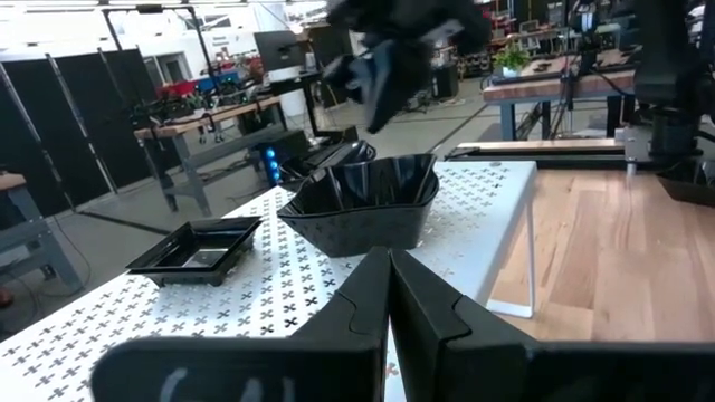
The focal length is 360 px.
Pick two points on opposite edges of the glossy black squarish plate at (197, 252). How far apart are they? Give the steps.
Actual size ~ 6.9 cm
Edges: (138, 257), (249, 250)
Apparent size = sqrt((249 - 138)**2 + (257 - 250)**2) = 111 px
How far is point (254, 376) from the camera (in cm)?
3.5
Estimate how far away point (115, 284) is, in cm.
24.4
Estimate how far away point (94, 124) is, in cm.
378.0
